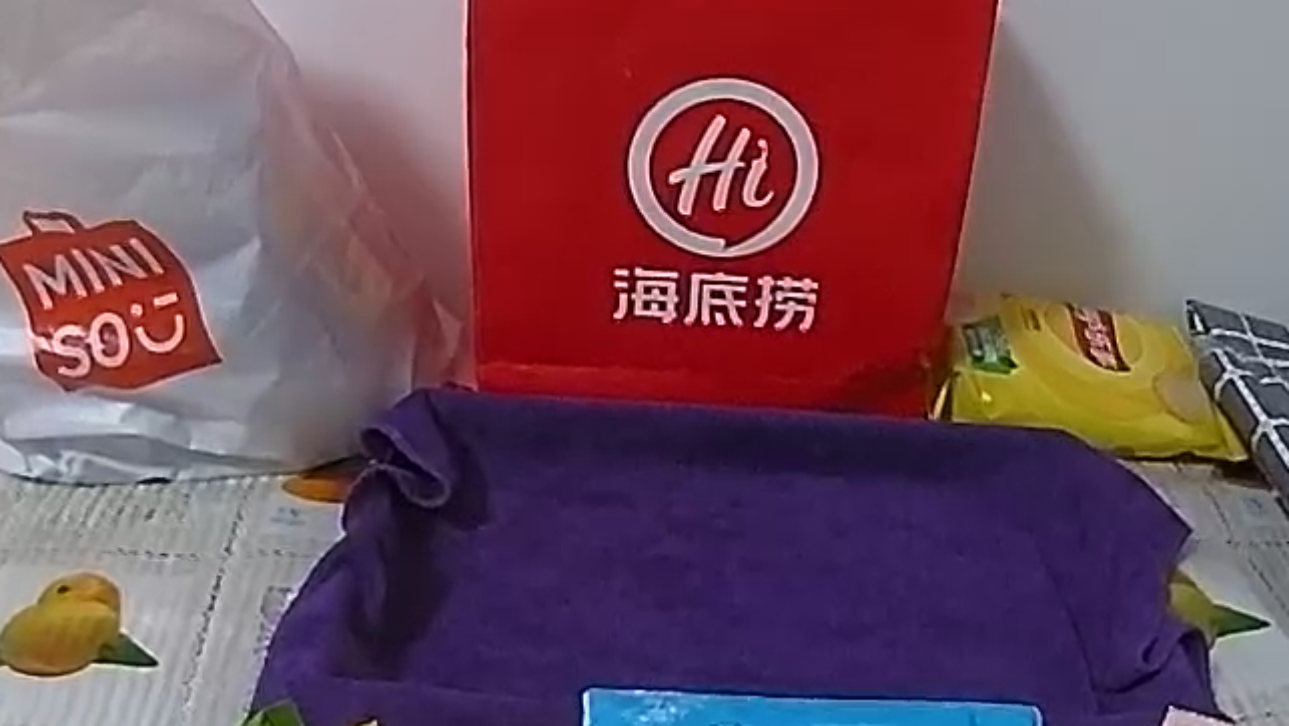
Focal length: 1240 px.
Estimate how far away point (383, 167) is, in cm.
64.4
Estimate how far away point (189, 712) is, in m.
0.441
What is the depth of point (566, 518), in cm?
56.1
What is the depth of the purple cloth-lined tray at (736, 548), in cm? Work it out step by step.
True span ≈ 35.0 cm
Edges: (299, 586), (1169, 599)
Apparent span = sqrt((1169 - 299)^2 + (599 - 586)^2) = 870 px
Distance from the camera = focal length * true span / apparent span = 1240 * 35.0 / 870 = 49.9 cm
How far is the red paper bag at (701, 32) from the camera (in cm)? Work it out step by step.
True span ≈ 22.4 cm
Edges: (469, 19), (991, 49)
Apparent span = sqrt((991 - 469)^2 + (49 - 19)^2) = 523 px
Distance from the camera = focal length * true span / apparent span = 1240 * 22.4 / 523 = 53.1 cm
